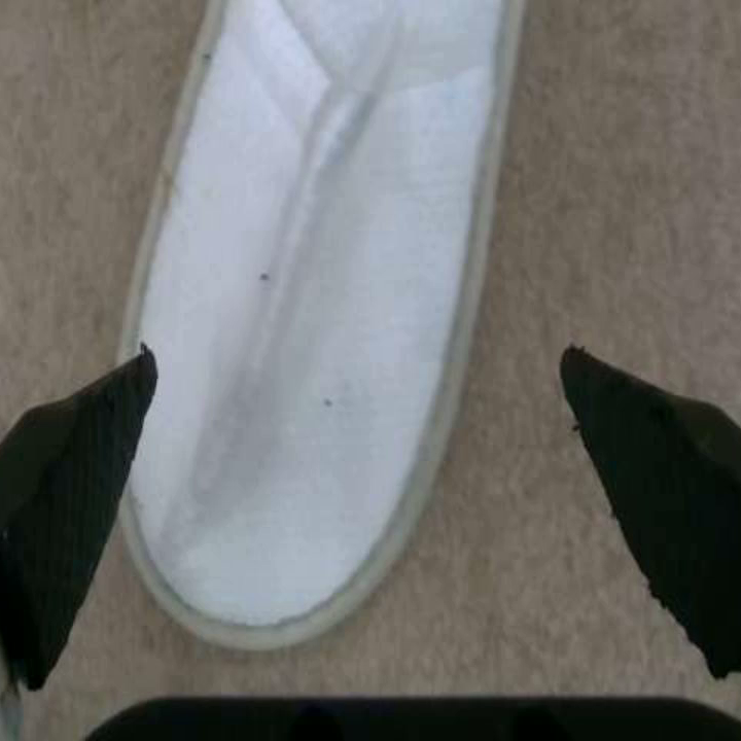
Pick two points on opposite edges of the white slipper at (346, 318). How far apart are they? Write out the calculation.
True span ≈ 12.0 cm
Edge pixels: (133, 286), (469, 337)
Span in pixels = √((469 − 133)² + (337 − 286)²) = 340 px
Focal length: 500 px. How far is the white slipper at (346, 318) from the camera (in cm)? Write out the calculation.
Depth = focal length × true span ÷ span in pixels = 500 × 12.0 ÷ 340 = 17.6 cm
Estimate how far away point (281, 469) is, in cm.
17.0
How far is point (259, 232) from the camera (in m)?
0.16
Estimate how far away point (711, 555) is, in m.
0.08
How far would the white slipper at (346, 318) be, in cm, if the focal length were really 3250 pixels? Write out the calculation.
Depth = focal length × true span ÷ span in pixels = 3250 × 12.0 ÷ 340 = 114.7 cm
